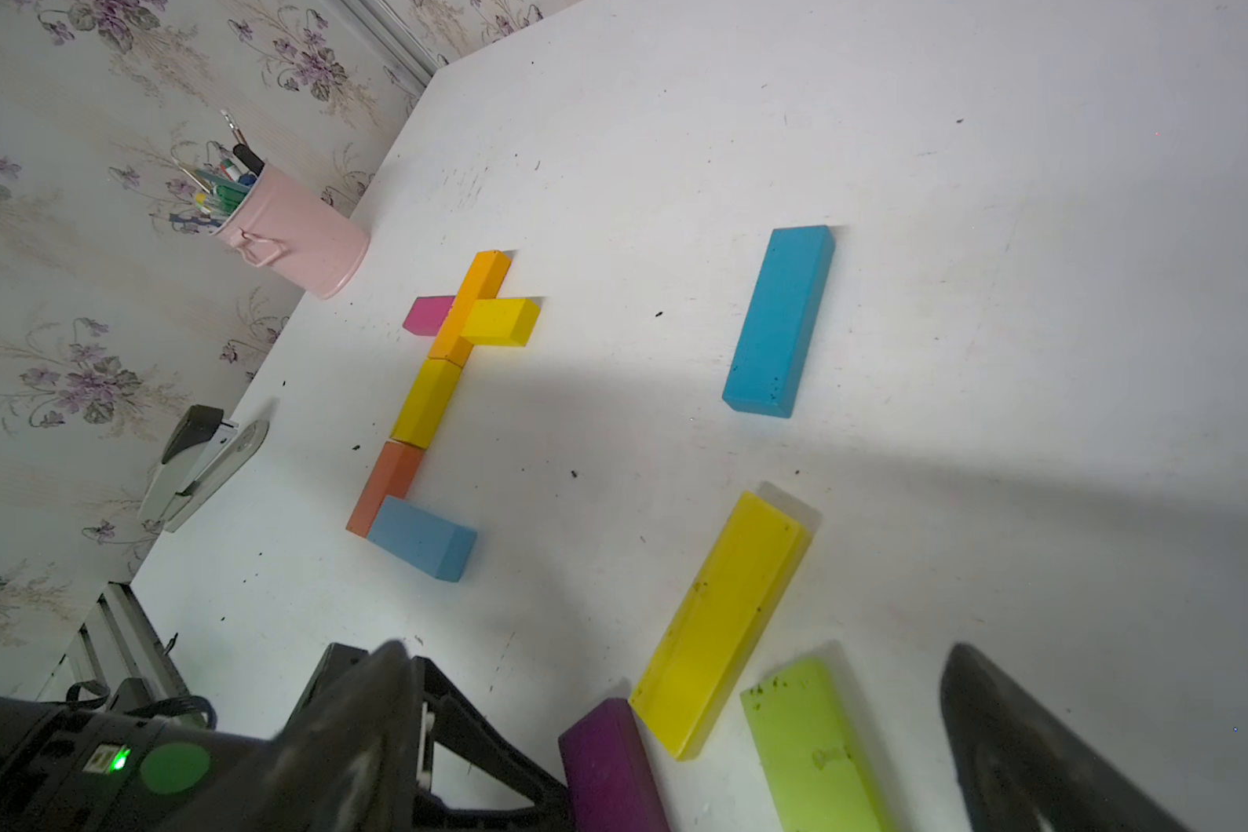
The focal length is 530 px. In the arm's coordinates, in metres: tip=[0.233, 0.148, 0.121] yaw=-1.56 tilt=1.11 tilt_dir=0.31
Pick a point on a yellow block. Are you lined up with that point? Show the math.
Yellow block: pixel (736, 592)
Going straight down, the gripper lands at: (831, 700)
Gap right in the picture ≈ -0.031 m
Gap up in the picture ≈ 0.033 m
Picture right, in the arm's axes = (cos(yaw), sin(yaw)) = (cos(-1.56), sin(-1.56)) = (0.011, -1.000)
Picture up, in the arm's axes = (-sin(yaw), cos(yaw)) = (1.000, 0.011)
Move = gap right * picture right + gap up * picture up = -0.031 * (0.011, -1.000) + 0.033 * (1.000, 0.011) = (0.033, 0.031) m
Goal = tip + move = (0.233, 0.148) + (0.033, 0.031) = (0.266, 0.179) m
Length of the move = sqrt(0.033^2 + 0.031^2) = 0.045 m
Lined up (within 0.02 m)? 0.045 >= 0.02, so no
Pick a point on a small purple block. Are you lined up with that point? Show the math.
Small purple block: pixel (616, 797)
Going straight down, the gripper lands at: (831, 700)
Gap right in the picture ≈ -0.085 m
Gap up in the picture ≈ -0.028 m
Picture right, in the arm's axes = (cos(yaw), sin(yaw)) = (cos(-1.56), sin(-1.56)) = (0.011, -1.000)
Picture up, in the arm's axes = (-sin(yaw), cos(yaw)) = (1.000, 0.011)
Move = gap right * picture right + gap up * picture up = -0.085 * (0.011, -1.000) + (-0.028) * (1.000, 0.011) = (-0.029, 0.085) m
Goal = tip + move = (0.233, 0.148) + (-0.029, 0.085) = (0.204, 0.233) m
Length of the move = sqrt((-0.029)^2 + 0.085^2) = 0.090 m
Lined up (within 0.02 m)? 0.090 >= 0.02, so no
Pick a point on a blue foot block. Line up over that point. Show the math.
Blue foot block: pixel (799, 254)
Going straight down, the gripper lands at: (831, 700)
Gap right in the picture ≈ 0.014 m (as if seen from straight overhead; perspective puts the point's pixel left of the landing spot)
Gap up in the picture ≈ 0.174 m
Picture right, in the arm's axes = (cos(yaw), sin(yaw)) = (cos(-1.56), sin(-1.56)) = (0.011, -1.000)
Picture up, in the arm's axes = (-sin(yaw), cos(yaw)) = (1.000, 0.011)
Move = gap right * picture right + gap up * picture up = 0.014 * (0.011, -1.000) + 0.174 * (1.000, 0.011) = (0.174, -0.012) m
Goal = tip + move = (0.233, 0.148) + (0.174, -0.012) = (0.407, 0.136) m
Length of the move = sqrt(0.174^2 + (-0.012)^2) = 0.174 m
Lined up before moving (within 0.02 m)? 0.174 >= 0.02, so no
